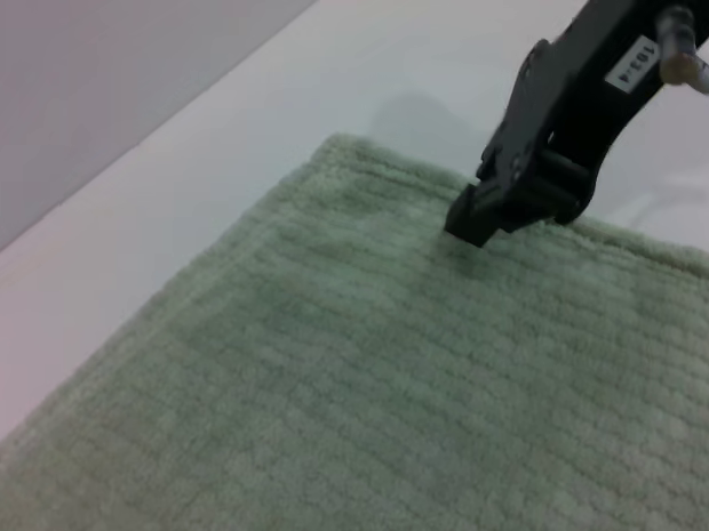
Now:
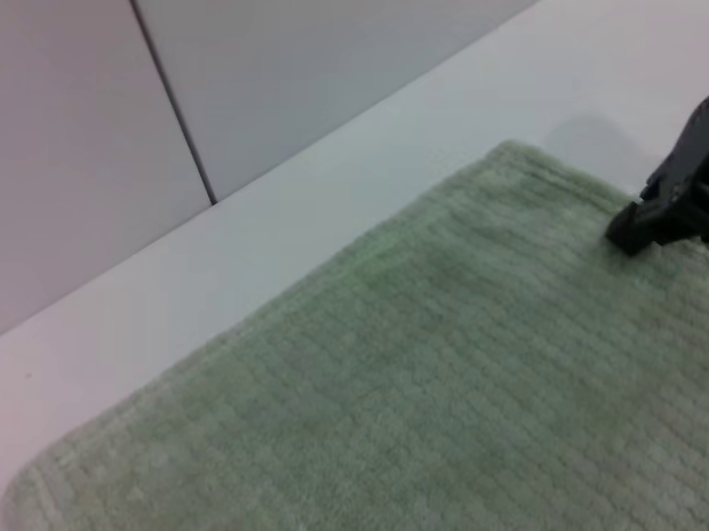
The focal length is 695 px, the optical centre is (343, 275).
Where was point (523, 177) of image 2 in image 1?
[357, 177]
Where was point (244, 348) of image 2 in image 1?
[25, 462]
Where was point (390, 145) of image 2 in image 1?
[198, 159]
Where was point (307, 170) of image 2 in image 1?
[98, 205]
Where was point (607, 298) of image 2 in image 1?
[473, 310]
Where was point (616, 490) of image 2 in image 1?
out of view
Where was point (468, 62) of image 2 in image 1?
[278, 50]
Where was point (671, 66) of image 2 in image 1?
[500, 27]
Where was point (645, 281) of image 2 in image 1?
[512, 281]
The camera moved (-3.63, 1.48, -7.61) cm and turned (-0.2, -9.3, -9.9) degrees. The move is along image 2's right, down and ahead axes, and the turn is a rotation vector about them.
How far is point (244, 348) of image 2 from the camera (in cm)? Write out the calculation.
Same point in image 1: (25, 462)
Lens distortion: small
With the camera's turn undone = (25, 462) rotated by (0.2, 9.3, 9.9) degrees = (128, 404)
Shift in x = 128 - 244 = -116 px
Pixels from centre = 128 - 343 = -215 px
Depth = (focal length * move right - pixels from centre * move ahead) / shift = (695 * (-3.63) - (-215) * (-7.61)) / (-116) = (-2522.85 - 1636.15) / (-116) = -4159 / (-116) = 35.9 cm
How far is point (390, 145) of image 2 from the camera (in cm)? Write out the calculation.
Same point in image 1: (198, 159)
Lens distortion: small
With the camera's turn undone = (198, 159) rotated by (0.2, 9.3, 9.9) degrees = (334, 145)
Shift in x = 334 - 390 = -56 px
Pixels from centre = 334 - 343 = -9 px
Depth = (focal length * move right - pixels from centre * move ahead) / shift = (695 * (-3.63) - (-9) * (-7.61)) / (-56) = (-2522.85 - 68.49) / (-56) = -2591.34 / (-56) = 46.3 cm
